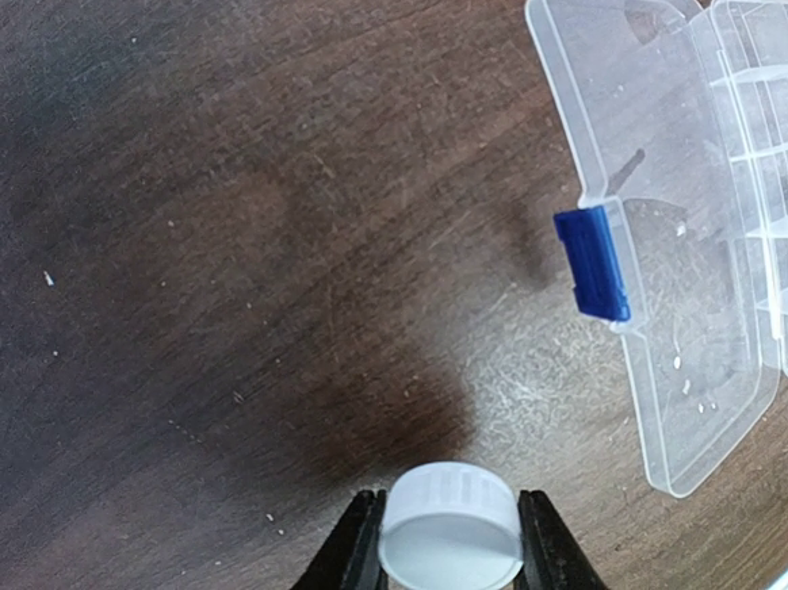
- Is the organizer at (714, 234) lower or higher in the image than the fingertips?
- Higher
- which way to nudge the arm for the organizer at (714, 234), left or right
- Right
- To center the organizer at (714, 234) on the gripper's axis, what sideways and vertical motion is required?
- 8.1 centimeters to the right, then 4.8 centimeters up
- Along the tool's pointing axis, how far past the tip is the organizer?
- 5.6 centimeters
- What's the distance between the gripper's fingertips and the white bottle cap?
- 2.0 centimeters
